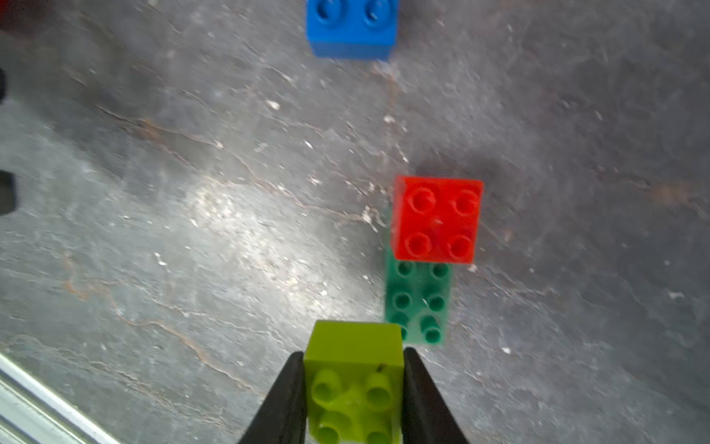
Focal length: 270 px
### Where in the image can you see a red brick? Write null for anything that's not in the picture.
(437, 219)

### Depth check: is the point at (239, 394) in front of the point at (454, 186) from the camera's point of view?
no

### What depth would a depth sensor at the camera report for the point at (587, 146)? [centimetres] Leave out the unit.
13.8

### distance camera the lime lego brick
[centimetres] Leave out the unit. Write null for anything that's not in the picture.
8.7

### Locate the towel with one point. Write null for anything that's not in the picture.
null

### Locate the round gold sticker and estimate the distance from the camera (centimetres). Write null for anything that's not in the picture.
null

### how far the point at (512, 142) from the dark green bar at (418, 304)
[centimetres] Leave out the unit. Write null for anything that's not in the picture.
8.9

